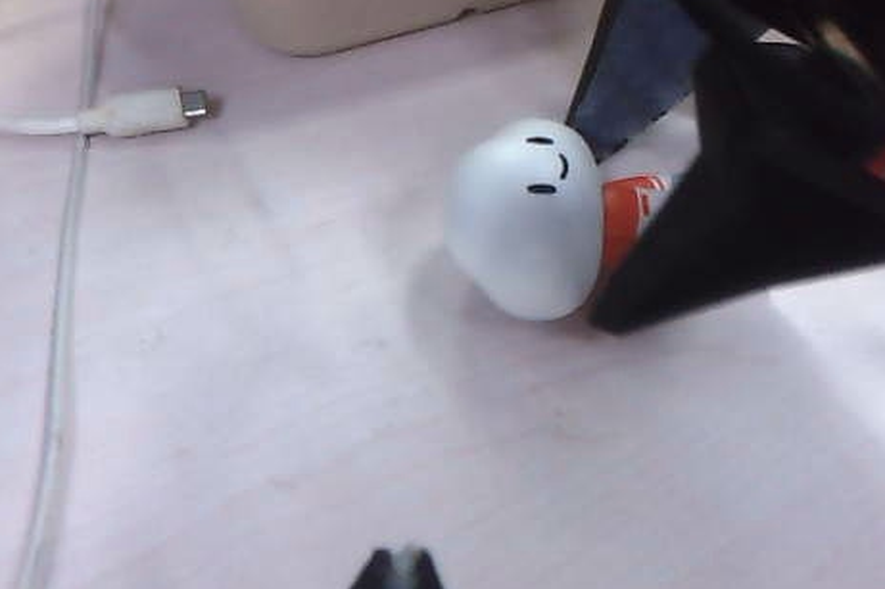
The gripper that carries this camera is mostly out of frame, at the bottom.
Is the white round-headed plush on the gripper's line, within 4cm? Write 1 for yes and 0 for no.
1

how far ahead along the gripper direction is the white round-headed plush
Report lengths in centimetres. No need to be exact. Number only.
11

